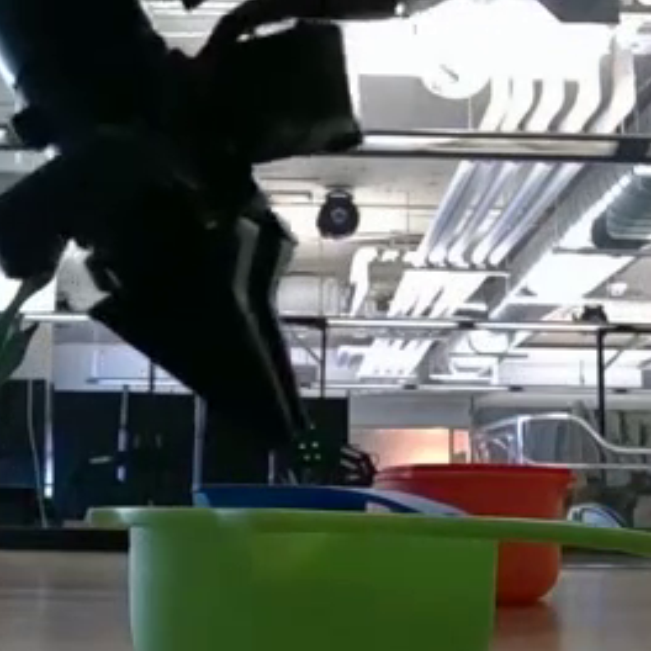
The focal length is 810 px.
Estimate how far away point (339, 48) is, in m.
0.265
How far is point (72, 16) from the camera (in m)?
0.271
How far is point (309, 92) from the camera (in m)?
0.259
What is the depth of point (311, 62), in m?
0.257
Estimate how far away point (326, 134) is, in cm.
28.6
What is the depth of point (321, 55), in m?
0.258
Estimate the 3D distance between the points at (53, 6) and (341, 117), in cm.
10.5
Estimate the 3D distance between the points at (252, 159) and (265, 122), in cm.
4.4
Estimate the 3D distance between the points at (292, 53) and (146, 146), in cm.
7.9
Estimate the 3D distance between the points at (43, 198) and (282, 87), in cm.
9.4
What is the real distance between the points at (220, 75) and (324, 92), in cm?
3.5
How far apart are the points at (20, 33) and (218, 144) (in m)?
0.077
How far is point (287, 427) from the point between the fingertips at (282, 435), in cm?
1.2
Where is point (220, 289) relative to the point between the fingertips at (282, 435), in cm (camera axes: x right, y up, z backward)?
-2.0, 4.8, 3.8
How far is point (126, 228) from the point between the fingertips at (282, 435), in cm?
9.7
